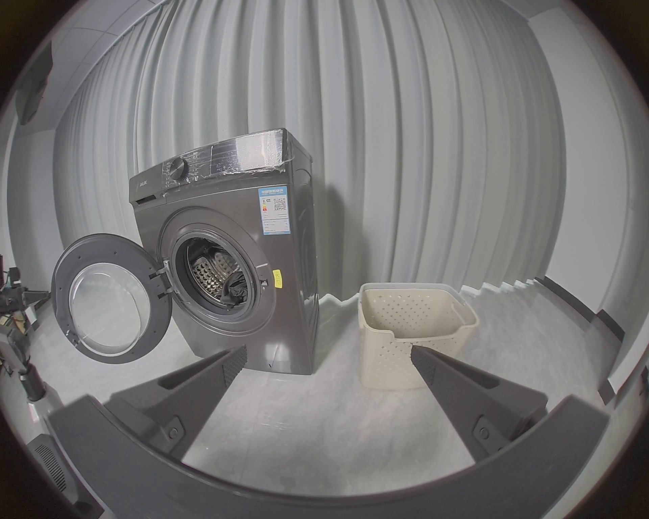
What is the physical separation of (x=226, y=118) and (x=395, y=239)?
1162mm

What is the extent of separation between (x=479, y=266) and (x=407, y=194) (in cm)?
77.9

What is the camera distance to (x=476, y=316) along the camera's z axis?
0.427 m

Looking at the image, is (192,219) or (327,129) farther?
(327,129)

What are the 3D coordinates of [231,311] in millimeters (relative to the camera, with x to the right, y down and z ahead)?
(-338, 191, 576)

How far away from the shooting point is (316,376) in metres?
0.650

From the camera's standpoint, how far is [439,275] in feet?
3.402

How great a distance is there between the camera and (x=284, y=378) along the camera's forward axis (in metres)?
0.637

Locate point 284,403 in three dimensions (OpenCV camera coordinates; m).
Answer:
(-0.150, 0.544, 0.536)

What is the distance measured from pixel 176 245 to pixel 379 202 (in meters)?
0.926

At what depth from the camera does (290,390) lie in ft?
1.936

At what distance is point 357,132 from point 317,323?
3.278 ft

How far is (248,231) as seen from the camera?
41.1cm

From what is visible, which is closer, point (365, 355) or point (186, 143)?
point (365, 355)

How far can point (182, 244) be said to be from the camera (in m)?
0.456

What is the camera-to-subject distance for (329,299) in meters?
1.150

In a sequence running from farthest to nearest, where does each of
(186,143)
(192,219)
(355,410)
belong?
(186,143) > (355,410) > (192,219)

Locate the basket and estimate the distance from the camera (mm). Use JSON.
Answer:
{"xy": [389, 358], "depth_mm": 486}
